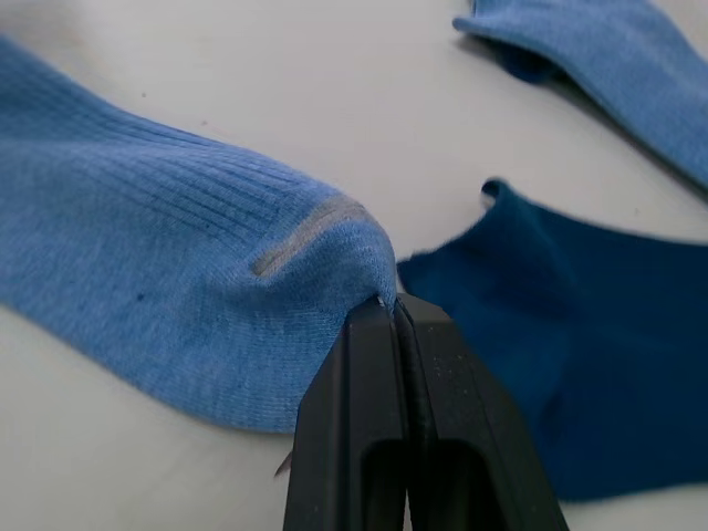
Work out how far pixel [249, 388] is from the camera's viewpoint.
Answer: 10.5 cm
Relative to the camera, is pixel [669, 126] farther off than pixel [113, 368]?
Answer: yes
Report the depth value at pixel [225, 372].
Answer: 10.8 cm
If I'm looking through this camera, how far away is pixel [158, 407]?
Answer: 10.4 cm
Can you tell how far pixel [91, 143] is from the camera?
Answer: 14.1 cm
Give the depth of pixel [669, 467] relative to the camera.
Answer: 10.8 cm
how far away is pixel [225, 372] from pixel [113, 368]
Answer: 2.9 cm
